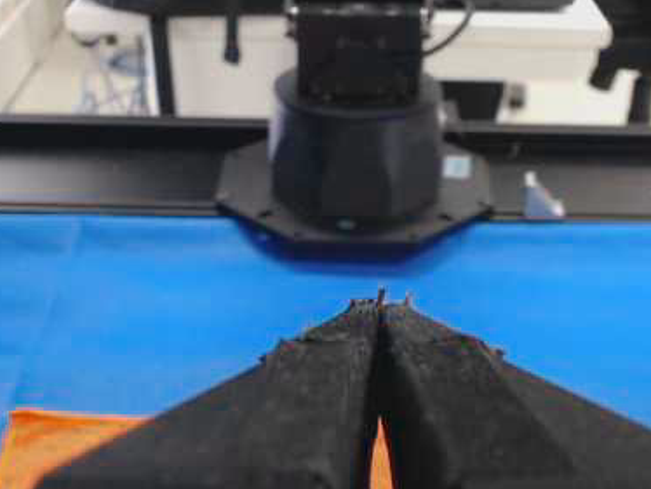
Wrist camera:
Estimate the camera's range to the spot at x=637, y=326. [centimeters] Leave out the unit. 72.6
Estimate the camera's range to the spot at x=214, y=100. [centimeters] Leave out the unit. 182.9
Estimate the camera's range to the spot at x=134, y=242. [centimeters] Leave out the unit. 82.3
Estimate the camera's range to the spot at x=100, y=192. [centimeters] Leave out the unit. 89.5
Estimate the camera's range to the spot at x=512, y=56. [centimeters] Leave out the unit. 154.5
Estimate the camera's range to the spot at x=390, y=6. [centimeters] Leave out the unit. 73.6
